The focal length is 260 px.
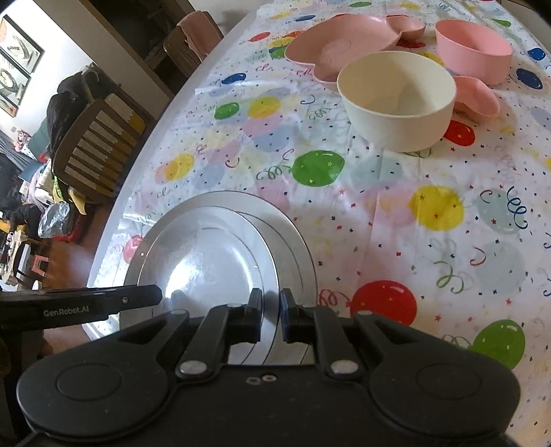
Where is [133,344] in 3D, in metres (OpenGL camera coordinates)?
(-0.039, -0.031, -0.060)

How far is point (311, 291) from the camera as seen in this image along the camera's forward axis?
5.87 inches

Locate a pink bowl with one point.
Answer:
(474,47)

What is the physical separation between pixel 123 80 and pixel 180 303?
2.161m

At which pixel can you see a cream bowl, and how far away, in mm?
(395, 96), 228 mm

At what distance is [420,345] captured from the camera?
60 millimetres

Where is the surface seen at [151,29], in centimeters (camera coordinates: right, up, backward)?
(-148.7, 255.6, -216.7)

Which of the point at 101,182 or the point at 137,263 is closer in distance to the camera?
the point at 137,263

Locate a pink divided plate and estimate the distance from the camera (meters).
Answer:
(344, 45), 0.311 meters

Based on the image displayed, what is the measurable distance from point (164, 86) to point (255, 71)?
210.6 centimetres

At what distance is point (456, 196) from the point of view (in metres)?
0.173

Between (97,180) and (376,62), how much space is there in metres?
1.298

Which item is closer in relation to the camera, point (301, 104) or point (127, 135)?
point (301, 104)

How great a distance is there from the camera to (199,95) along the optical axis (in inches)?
15.92

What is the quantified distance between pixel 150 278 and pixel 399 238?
0.208 metres

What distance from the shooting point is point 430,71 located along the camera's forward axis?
17.7cm

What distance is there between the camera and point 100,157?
3.361ft

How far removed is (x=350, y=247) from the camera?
0.196m

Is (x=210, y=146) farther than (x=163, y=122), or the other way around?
(x=163, y=122)

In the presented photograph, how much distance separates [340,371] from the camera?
2.12 inches
